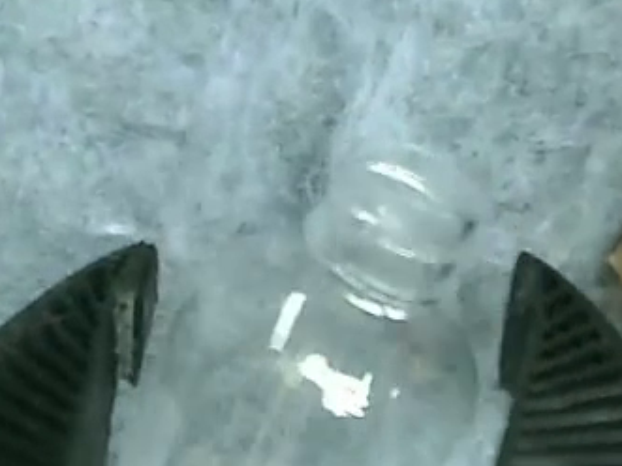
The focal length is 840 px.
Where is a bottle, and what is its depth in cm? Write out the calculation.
Pixel: (322, 423)
Opposite edges: (234, 342), (459, 438)
Apparent size = √((459 - 234)² + (438 - 342)²) = 245 px
True size ≈ 4.2 cm
Distance from the camera = focal length · true size / apparent size = 840 · 4.2 / 245 = 14.4 cm
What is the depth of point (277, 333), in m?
0.14
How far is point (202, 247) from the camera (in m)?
0.13
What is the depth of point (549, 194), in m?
0.12
